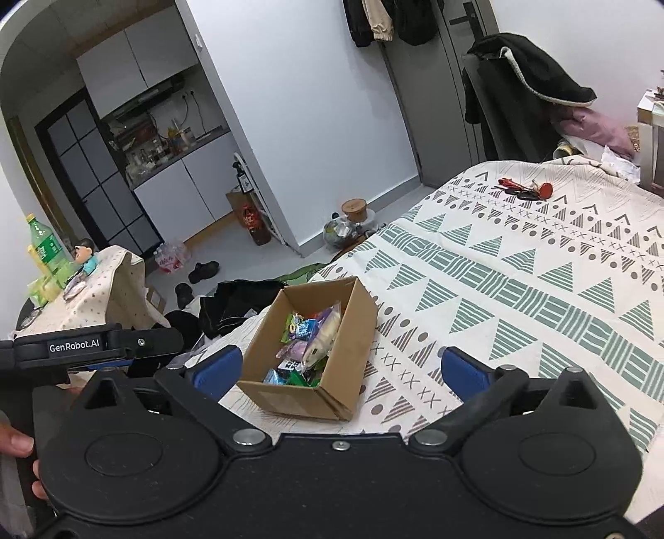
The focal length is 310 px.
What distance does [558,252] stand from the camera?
462 mm

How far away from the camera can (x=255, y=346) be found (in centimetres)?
45.8

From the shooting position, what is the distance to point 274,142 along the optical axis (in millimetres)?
1389

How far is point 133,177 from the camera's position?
2126 mm

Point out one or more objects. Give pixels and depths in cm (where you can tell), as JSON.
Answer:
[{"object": "cloth-covered side table", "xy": [96, 290], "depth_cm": 50.0}, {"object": "green bottle", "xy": [44, 245]}]

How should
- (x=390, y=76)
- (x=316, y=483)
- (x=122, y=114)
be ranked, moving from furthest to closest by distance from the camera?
(x=122, y=114)
(x=390, y=76)
(x=316, y=483)

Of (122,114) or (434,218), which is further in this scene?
(122,114)

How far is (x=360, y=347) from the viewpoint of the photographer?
42.6 cm

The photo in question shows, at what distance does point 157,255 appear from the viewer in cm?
215.2

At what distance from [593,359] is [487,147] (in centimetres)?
91.3

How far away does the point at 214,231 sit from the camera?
2.534 m

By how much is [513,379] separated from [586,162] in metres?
0.800

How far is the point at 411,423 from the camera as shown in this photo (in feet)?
1.130

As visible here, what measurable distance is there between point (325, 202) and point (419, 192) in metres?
0.626

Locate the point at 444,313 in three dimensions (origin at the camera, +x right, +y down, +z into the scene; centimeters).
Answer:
(16.7, 6.4, 47.8)

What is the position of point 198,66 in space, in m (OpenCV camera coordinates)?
(-1.301, -1.890, 2.156)

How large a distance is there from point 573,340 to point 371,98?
1.616 metres

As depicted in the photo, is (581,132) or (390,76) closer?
(581,132)
